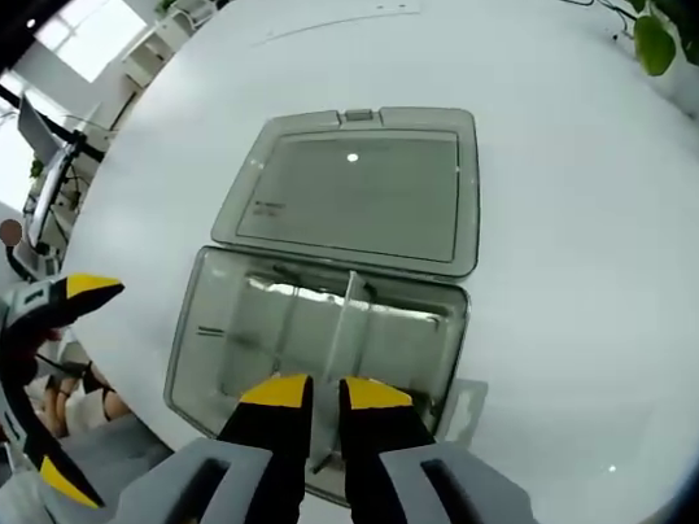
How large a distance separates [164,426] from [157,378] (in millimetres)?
50

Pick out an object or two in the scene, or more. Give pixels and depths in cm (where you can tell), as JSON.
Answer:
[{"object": "thin clear divider", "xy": [344, 313]}, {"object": "open box", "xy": [188, 356], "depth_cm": 15.5}, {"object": "lid", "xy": [352, 184], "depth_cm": 17.0}]

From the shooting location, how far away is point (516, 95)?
0.177 metres

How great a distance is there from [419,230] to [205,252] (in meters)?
0.134

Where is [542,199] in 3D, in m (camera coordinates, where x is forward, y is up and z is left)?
(0.151, 0.042, -0.134)

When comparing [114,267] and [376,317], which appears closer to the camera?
[376,317]

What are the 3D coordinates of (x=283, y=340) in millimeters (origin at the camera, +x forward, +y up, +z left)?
(176, -53, 44)

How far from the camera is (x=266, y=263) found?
16.6cm

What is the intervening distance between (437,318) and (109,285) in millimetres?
213

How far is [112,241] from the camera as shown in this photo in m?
0.301

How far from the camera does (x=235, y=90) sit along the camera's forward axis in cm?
30.3

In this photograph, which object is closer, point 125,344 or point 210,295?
point 210,295

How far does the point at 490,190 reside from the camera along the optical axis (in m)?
0.165

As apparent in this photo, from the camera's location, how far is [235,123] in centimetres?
27.2

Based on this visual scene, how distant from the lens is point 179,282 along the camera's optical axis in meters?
0.225

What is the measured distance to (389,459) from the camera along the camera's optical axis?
0.190 ft

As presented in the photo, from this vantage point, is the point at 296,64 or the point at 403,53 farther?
the point at 296,64

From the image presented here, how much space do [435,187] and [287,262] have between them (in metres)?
0.097
